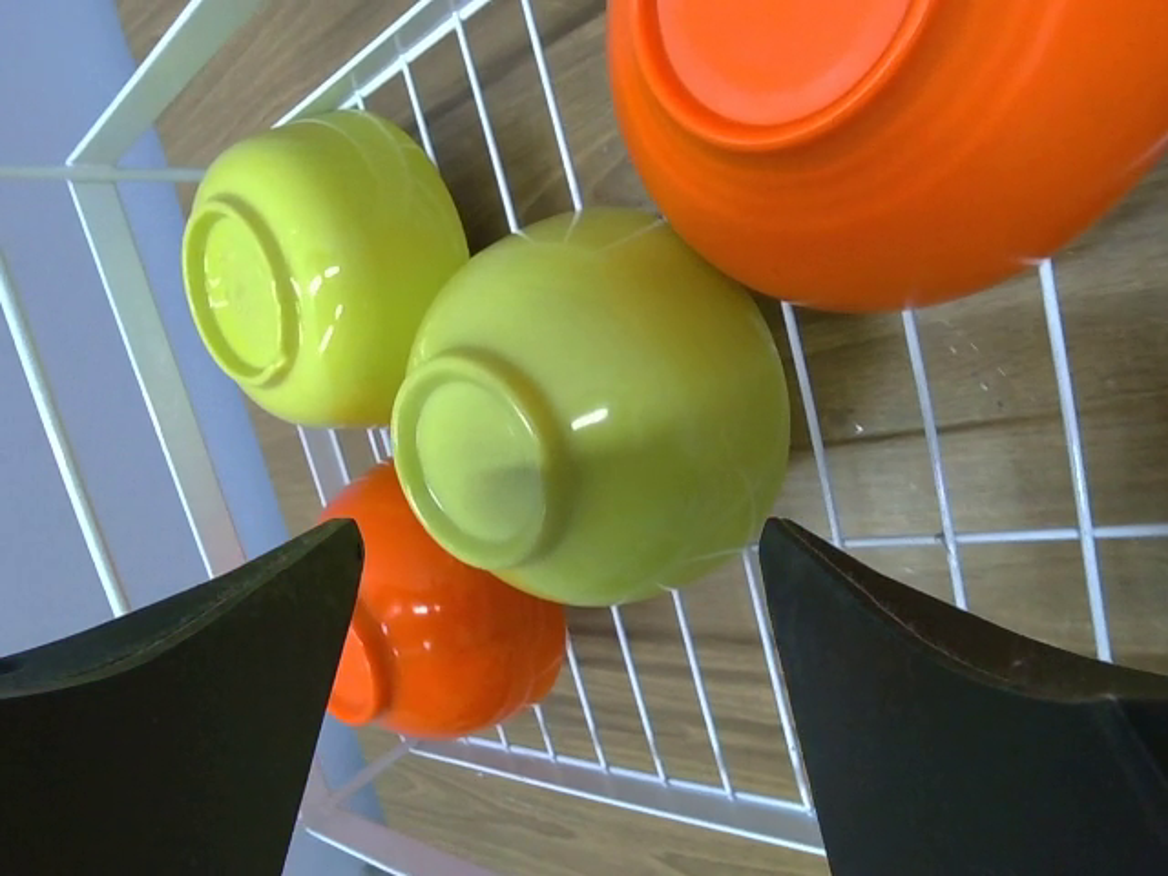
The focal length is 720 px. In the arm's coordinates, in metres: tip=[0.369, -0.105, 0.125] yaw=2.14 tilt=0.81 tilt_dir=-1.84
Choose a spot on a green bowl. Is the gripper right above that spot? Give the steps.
Green bowl: pixel (584, 429)
Spot straight below the gripper: (592, 517)
Gap right in the image ≈ -0.001 m
Gap up in the image ≈ 0.020 m
Image right, in the arm's axes = (cos(yaw), sin(yaw)) = (cos(2.14), sin(2.14)) = (-0.539, 0.842)
Image up, in the arm's axes = (-sin(yaw), cos(yaw)) = (-0.842, -0.539)
Move = gap right · image right + gap up · image up = -0.001 · (-0.539, 0.842) + 0.020 · (-0.842, -0.539) = (-0.016, -0.012) m
New position = tip + move = (0.369, -0.105) + (-0.016, -0.012) = (0.353, -0.117) m
Distance to move = √((-0.016)² + (-0.012)²) = 0.02000 m
Lined up (within 0.02 m)? 0.02000 ≥ 0.02, so no
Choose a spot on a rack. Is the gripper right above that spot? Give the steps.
Rack: pixel (110, 274)
Spot straight below the gripper: (592, 517)
Gap right in the image ≈ -0.198 m
Gap up in the image ≈ 0.046 m
Image right, in the arm's axes = (cos(yaw), sin(yaw)) = (cos(2.14), sin(2.14)) = (-0.539, 0.842)
Image up, in the arm's axes = (-sin(yaw), cos(yaw)) = (-0.842, -0.539)
Move = gap right · image right + gap up · image up = -0.198 · (-0.539, 0.842) + 0.046 · (-0.842, -0.539) = (0.068, -0.192) m
New position = tip + move = (0.369, -0.105) + (0.068, -0.192) = (0.437, -0.297) m
Distance to move = √(0.068² + (-0.192)²) = 0.204 m
Lined up (within 0.02 m)? 0.204 ≥ 0.02, so no
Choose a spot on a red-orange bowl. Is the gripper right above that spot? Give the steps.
Red-orange bowl: pixel (448, 630)
Spot straight below the gripper: (592, 517)
Gap right in the image ≈ -0.066 m
Gap up in the image ≈ -0.061 m
Image right, in the arm's axes = (cos(yaw), sin(yaw)) = (cos(2.14), sin(2.14)) = (-0.539, 0.842)
Image up, in the arm's axes = (-sin(yaw), cos(yaw)) = (-0.842, -0.539)
Move = gap right · image right + gap up · image up = -0.066 · (-0.539, 0.842) + (-0.061) · (-0.842, -0.539) = (0.087, -0.023) m
New position = tip + move = (0.369, -0.105) + (0.087, -0.023) = (0.456, -0.128) m
Distance to move = √(0.087² + (-0.023)²) = 0.090 m
Lined up (within 0.02 m)? 0.090 ≥ 0.02, so no
